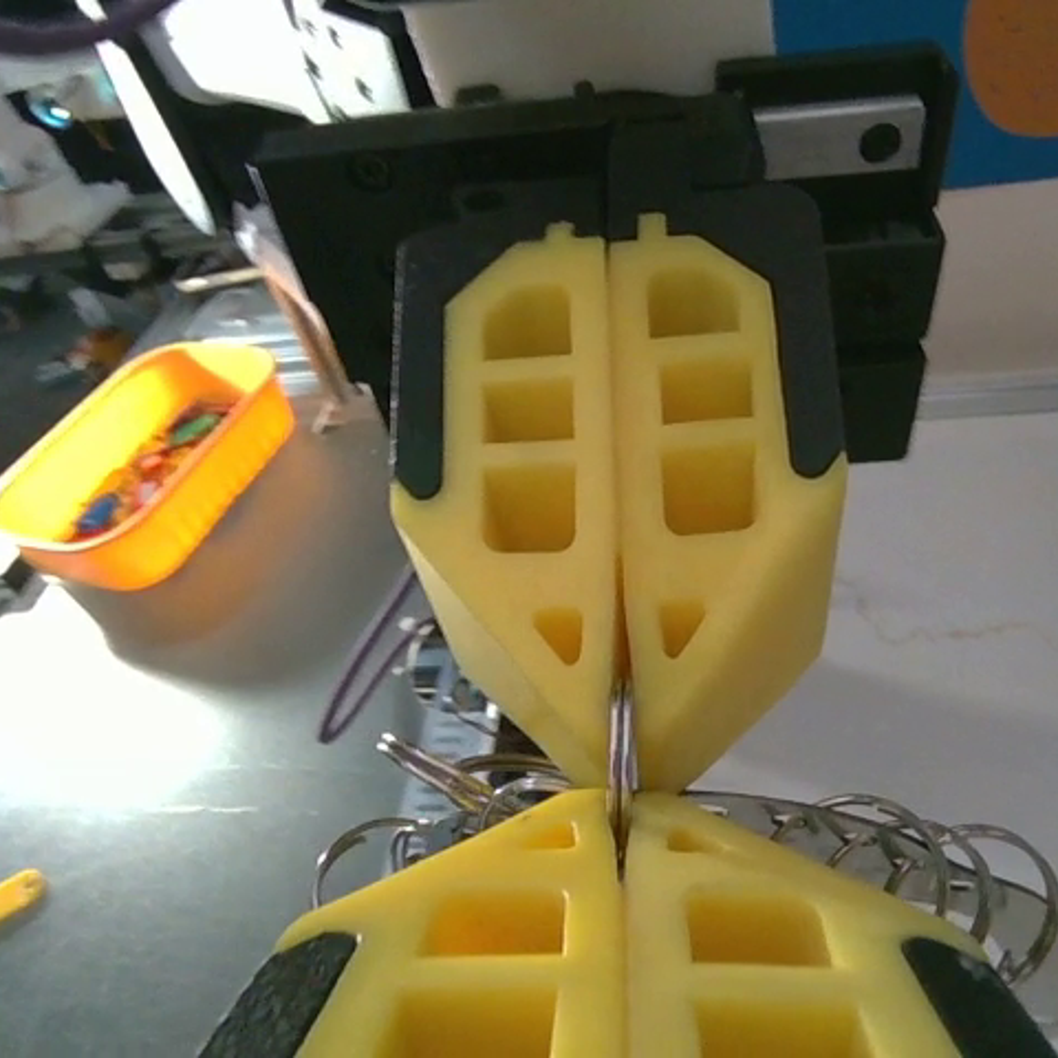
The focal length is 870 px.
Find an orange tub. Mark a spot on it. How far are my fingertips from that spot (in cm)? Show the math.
Where the fingertips would meet: pixel (627, 838), depth ≈ 9.4 cm
Orange tub: pixel (38, 497), depth ≈ 68.9 cm
Forward = object depth - fingertip depth = 68.9 - 9.4 = 59.5 cm
Right of the fingertips ≈ -46.4 cm
Down from the fingertips ≈ -5.9 cm
Straight-line distance = sqrt(forward^2 + right^2 + down^2) = sqrt(59.5^2 + (-46.4)^2 + (-5.9)^2) = 75.7 cm
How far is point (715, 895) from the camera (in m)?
0.07
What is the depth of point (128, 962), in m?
0.46
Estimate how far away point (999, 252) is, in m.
0.66
